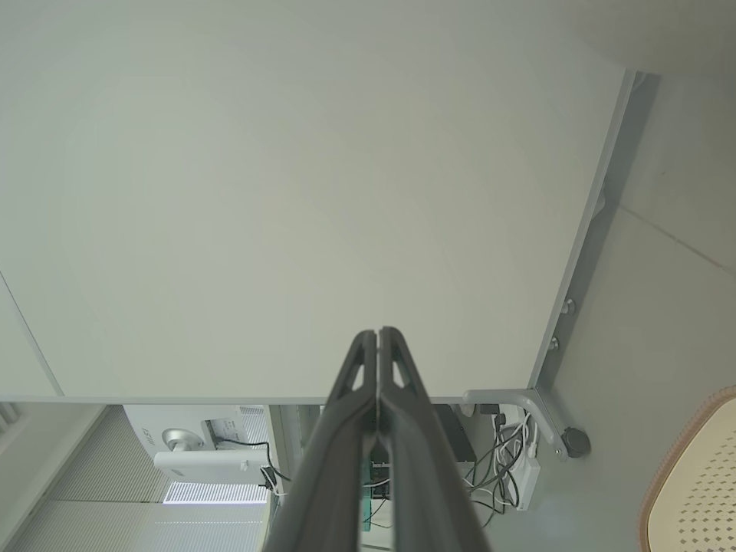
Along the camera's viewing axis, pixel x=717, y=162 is 49.2 cm out.
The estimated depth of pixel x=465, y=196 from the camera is 68.2 cm.
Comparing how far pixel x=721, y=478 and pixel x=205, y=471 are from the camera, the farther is pixel x=205, y=471.
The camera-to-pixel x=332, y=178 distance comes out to 65.9 cm.
